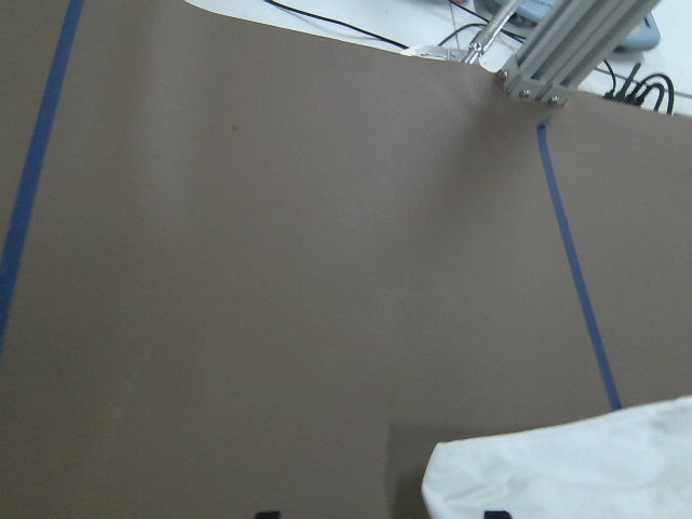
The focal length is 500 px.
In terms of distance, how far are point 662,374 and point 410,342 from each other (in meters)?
0.211

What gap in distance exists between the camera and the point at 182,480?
10.36 inches

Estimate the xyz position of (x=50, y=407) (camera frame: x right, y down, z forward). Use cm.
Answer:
(-15.3, 7.5, 26.0)

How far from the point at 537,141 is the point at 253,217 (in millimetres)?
281

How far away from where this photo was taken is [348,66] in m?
0.433

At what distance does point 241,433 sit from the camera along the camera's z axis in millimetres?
282

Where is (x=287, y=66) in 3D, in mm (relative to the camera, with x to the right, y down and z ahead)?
(-49, -160, 412)

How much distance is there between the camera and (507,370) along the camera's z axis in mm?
350

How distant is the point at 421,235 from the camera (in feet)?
1.241

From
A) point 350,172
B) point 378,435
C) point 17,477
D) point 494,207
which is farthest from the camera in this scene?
point 494,207

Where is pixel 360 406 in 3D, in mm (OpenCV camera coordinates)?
(9, 88, 309)

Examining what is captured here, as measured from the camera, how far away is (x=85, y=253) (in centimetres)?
29.9

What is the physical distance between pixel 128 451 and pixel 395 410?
153mm

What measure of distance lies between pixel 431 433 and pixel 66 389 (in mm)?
211

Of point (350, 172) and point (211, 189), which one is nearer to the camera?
point (211, 189)

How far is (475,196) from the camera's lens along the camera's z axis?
0.411 metres

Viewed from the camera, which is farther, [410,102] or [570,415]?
[410,102]

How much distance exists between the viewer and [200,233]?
327 mm

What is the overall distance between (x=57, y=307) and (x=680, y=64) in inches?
35.83

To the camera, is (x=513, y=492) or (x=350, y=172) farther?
(x=350, y=172)

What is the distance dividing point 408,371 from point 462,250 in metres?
0.109

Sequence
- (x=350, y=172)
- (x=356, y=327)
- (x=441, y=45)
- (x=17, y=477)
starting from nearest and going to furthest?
(x=17, y=477), (x=356, y=327), (x=350, y=172), (x=441, y=45)

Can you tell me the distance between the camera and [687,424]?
14.47 inches
